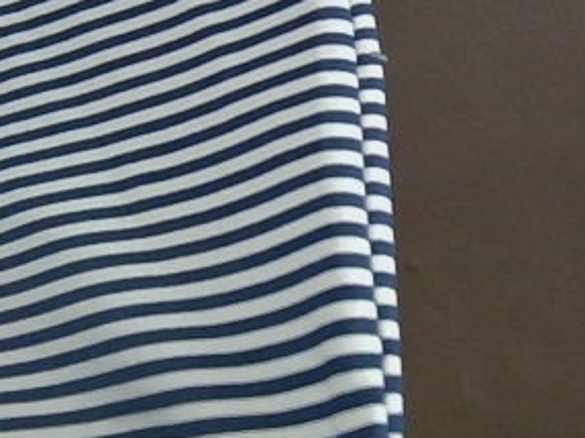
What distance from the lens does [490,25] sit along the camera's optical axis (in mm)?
250

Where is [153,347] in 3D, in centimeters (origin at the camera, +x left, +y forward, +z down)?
(2.9, 20.1, 2.7)

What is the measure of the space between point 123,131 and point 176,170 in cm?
1.9

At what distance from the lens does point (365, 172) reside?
0.213 m

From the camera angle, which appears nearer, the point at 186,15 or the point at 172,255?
the point at 172,255

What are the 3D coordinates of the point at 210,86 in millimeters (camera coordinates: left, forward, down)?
(20, 227, -32)

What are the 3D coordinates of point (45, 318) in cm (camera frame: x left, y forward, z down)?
(5.5, 21.3, 2.2)

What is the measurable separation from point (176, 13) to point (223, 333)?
0.085 metres

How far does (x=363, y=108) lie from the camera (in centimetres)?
21.9

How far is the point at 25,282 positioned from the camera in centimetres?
21.8

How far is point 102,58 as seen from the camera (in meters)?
0.238

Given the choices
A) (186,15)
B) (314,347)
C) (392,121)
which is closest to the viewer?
(314,347)

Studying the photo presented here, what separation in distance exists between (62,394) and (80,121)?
6.8 centimetres

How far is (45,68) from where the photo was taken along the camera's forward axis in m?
0.241

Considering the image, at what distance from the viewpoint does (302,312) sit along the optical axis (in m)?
0.195

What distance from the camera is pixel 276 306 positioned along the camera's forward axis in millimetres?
198

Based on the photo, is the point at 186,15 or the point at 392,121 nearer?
the point at 186,15

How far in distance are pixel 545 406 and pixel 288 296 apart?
0.316 feet

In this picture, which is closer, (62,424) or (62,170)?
(62,424)

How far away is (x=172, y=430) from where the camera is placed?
0.195 meters

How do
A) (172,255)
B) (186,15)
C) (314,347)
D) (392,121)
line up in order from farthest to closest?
(392,121), (186,15), (172,255), (314,347)

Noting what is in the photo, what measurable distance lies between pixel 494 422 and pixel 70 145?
5.29 inches
